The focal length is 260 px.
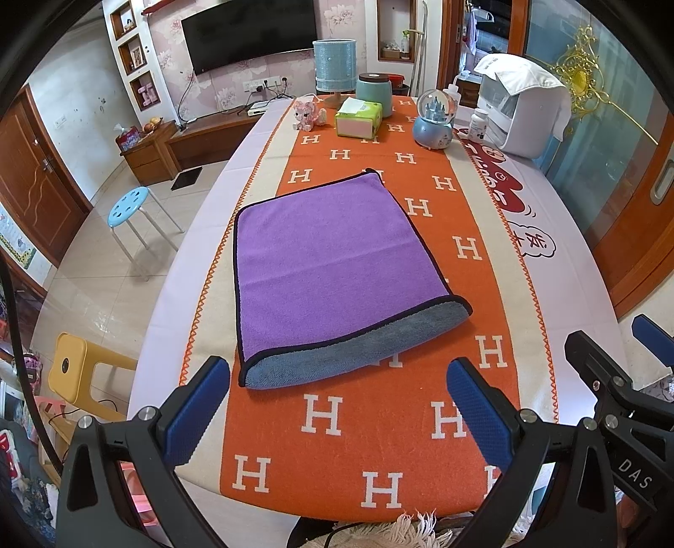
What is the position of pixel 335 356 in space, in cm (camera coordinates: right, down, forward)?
(-0.1, 8.1, 29.1)

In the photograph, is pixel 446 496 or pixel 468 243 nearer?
pixel 446 496

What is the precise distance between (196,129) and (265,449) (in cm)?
240.5

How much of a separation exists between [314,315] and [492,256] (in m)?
0.304

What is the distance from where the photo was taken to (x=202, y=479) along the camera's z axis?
0.223m

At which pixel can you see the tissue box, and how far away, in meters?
[359, 118], 0.537 meters

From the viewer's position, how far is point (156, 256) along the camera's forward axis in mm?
1450

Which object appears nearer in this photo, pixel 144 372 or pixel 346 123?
pixel 144 372

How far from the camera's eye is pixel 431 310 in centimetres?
30.6

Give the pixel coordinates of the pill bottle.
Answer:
(478, 124)

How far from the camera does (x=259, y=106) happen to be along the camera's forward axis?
66.86 inches

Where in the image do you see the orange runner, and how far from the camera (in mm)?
(371, 443), 250 mm

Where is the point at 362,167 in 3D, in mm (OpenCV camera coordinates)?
(57, -250, 510)

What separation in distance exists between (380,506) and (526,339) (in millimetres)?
295

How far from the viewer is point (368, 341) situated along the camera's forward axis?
0.298 m

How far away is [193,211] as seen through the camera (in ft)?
5.408

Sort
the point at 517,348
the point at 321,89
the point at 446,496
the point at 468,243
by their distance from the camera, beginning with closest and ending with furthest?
the point at 446,496 < the point at 517,348 < the point at 468,243 < the point at 321,89

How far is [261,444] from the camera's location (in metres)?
0.253

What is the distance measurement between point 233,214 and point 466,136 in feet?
2.214

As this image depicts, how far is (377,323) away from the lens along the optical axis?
0.311m

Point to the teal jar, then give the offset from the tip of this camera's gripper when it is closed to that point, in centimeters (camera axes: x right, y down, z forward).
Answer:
[374, 93], offset (10.9, -57.6, 44.7)
